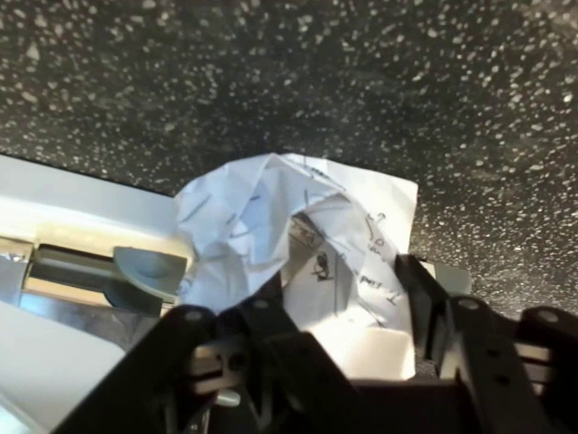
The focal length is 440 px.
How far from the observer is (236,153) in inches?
6.34

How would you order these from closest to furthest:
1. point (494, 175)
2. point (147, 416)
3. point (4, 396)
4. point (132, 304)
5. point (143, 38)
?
point (147, 416) → point (143, 38) → point (4, 396) → point (494, 175) → point (132, 304)

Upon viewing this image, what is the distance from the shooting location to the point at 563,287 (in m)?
0.27

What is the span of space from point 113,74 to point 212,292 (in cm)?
7.4

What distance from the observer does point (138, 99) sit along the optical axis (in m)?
0.14

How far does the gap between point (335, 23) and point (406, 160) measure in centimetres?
6.4

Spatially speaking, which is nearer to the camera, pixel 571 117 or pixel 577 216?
pixel 571 117

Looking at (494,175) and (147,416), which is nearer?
(147,416)

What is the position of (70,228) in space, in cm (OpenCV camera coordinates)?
(-8.7, 0.5, 17.0)

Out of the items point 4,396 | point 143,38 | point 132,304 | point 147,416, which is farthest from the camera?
point 132,304

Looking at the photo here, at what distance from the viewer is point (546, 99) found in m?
0.14

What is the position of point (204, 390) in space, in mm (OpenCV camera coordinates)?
(-22, 46, 115)

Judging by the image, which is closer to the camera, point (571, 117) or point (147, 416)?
point (147, 416)

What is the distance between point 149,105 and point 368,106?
0.227ft

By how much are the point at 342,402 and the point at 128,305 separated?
0.463ft

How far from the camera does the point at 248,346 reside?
0.377ft

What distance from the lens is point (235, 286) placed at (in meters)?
0.14

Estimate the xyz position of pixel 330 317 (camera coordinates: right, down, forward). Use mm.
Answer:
(14, 34, 149)

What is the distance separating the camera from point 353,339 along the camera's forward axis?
152mm

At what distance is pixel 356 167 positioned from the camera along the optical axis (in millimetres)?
168

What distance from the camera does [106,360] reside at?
164mm

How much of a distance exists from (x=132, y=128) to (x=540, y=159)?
14.4 cm

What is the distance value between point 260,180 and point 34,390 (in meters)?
0.11
